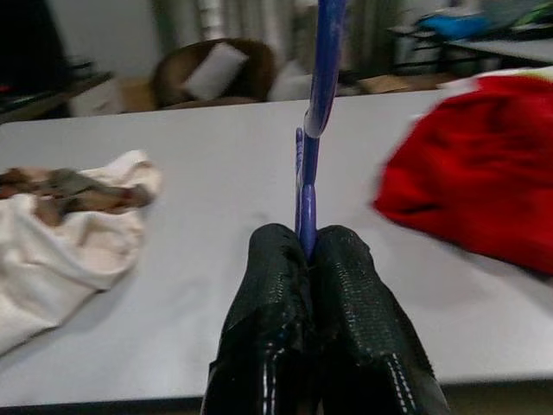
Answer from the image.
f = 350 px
camera to the surface at x=495, y=180 distance pls
Answer in a sentence.
The estimated depth of the surface at x=495, y=180 from the camera is 27.5 centimetres.
Compute the depth of the surface at x=480, y=301 in camera coordinates. Answer in a sentence.
Looking through the camera, the surface at x=480, y=301 is about 26.3 centimetres away.
How far away from the viewer does the surface at x=524, y=210 sit? Answer in a sentence.
Judging by eye, the surface at x=524, y=210 is 26.0 centimetres from the camera.
What distance separates the surface at x=515, y=330 from the camera? Answer in a sentence.
The surface at x=515, y=330 appears at a camera distance of 24.0 centimetres.
Estimate how far from the lens the surface at x=459, y=339 is. Answer in a sentence.
The surface at x=459, y=339 appears at a camera distance of 23.8 centimetres.
Which sits in front relative to the camera, the surface at x=271, y=278 or the surface at x=143, y=260? Answer in a sentence.
In the comparison between the surface at x=271, y=278 and the surface at x=143, y=260, the closer to the camera is the surface at x=271, y=278.
